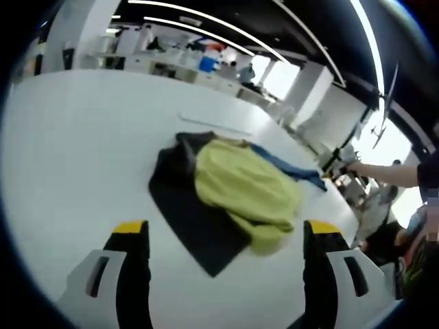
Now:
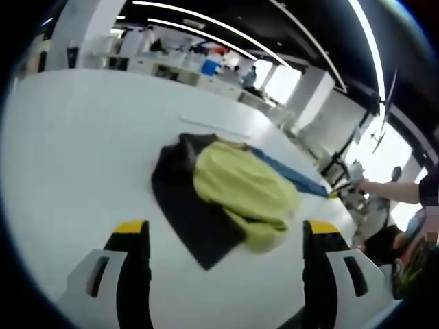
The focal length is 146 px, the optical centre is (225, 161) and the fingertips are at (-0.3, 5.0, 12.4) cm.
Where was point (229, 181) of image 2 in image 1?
[230, 182]
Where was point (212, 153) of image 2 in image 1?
[211, 151]
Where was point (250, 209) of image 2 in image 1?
[254, 211]
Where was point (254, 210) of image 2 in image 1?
[258, 212]
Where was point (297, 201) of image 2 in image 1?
[300, 199]
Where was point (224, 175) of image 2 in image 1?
[225, 176]
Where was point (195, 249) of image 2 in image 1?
[197, 252]
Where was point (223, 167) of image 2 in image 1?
[224, 167]
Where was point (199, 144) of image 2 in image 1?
[197, 142]
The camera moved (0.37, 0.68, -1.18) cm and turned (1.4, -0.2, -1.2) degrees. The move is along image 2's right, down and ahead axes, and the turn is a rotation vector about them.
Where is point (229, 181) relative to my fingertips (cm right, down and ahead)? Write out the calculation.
Same point in image 1: (230, 182)
Lens distortion: small
With the camera's turn undone = (230, 182) rotated by (-1.4, 0.2, 1.2) degrees = (230, 186)
Parallax in y = 186 - 181 = 5 px, too small to triangulate
Depth ≈ 28.3 cm
Right of the camera = (x - centre x) · depth / focal length = (229 - 225) · 28.3 / 146 = 0.8 cm
Down from the camera = (y - centre y) · depth / focal length = (181 - 161) · 28.3 / 146 = 3.9 cm
Offset = (right, down, depth) - fingertips = (0.8, 3.9, 28.3) - (-0.3, 5.0, 12.4) = (1.1, -1.1, 15.9) cm
Would closing now pinch that exact spot? no
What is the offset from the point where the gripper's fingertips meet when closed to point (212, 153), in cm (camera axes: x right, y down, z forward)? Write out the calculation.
Same point in image 1: (211, 151)
Lens distortion: small
With the camera's turn undone = (211, 151) rotated by (-1.4, 0.2, 1.2) degrees = (212, 154)
Parallax in y = 154 - 153 = 1 px, too small to triangulate
Depth ≈ 36.2 cm
Right of the camera = (x - centre x) · depth / focal length = (212 - 225) · 36.2 / 146 = -3.2 cm
Down from the camera = (y - centre y) · depth / focal length = (153 - 161) · 36.2 / 146 = -2.0 cm
Offset = (right, down, depth) - fingertips = (-3.2, -2.0, 36.2) - (-0.3, 5.0, 12.4) = (-2.9, -7.0, 23.8) cm
Would closing now pinch that exact spot? no
